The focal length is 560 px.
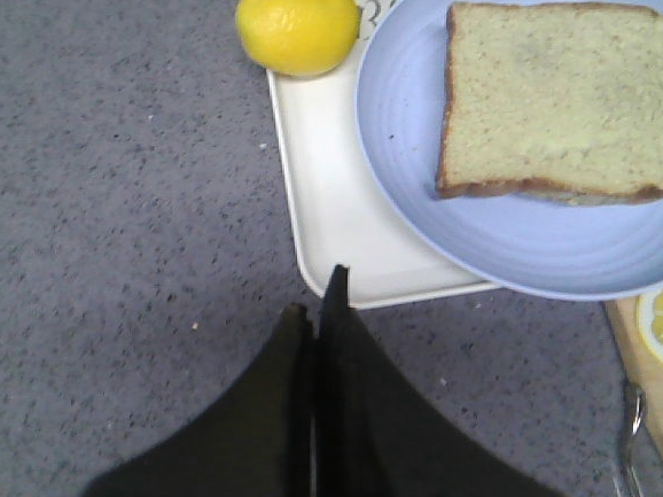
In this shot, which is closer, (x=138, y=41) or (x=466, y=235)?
(x=466, y=235)

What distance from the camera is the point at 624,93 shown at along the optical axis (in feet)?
0.951

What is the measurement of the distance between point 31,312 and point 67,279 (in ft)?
0.083

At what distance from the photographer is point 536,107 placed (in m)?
0.294

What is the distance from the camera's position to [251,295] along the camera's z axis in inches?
12.66

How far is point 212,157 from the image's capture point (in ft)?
1.126

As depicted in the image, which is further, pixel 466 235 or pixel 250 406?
pixel 466 235

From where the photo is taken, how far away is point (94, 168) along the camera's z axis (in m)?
0.341

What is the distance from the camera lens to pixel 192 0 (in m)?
0.372

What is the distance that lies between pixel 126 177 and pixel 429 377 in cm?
21.1

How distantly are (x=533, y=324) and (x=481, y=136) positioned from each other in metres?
0.109

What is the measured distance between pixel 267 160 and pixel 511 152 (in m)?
0.142

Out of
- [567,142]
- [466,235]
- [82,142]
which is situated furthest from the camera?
[82,142]

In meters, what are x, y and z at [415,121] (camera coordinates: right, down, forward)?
(0.053, -0.079, 0.350)

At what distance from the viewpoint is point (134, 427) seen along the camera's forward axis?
0.996 feet

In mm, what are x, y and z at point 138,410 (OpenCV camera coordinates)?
(-103, 86, 306)

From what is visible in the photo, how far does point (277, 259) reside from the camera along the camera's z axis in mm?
327

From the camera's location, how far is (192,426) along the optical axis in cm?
7.2

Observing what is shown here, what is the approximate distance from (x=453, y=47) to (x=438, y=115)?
1.99 inches

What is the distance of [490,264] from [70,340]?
0.232 m

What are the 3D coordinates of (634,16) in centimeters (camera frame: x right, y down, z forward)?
(15.9, -12.2, 29.5)

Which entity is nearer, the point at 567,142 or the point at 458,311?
the point at 567,142

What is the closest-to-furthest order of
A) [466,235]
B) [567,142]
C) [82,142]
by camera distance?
1. [567,142]
2. [466,235]
3. [82,142]
